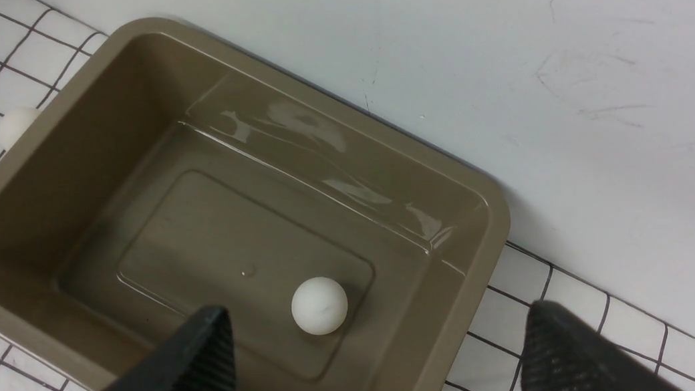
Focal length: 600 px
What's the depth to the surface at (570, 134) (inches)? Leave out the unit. 13.4
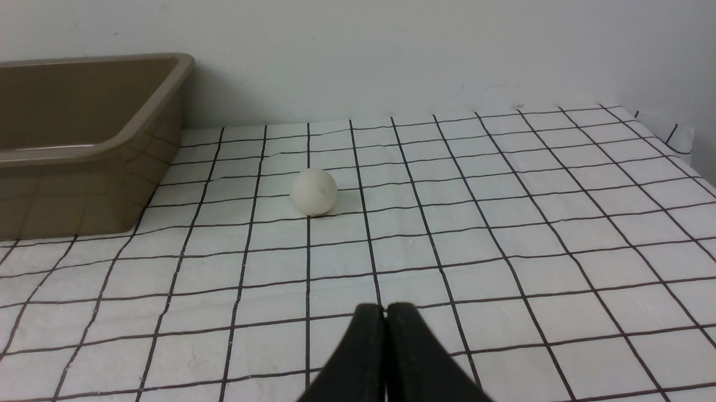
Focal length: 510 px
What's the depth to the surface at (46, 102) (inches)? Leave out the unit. 21.4
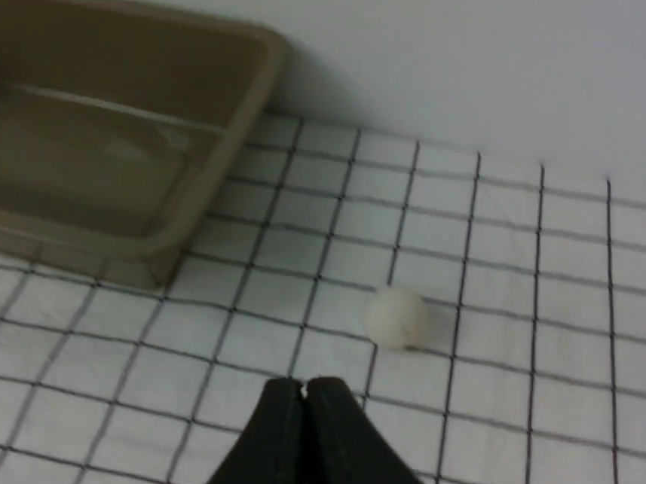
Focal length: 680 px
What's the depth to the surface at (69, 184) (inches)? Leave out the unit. 19.8
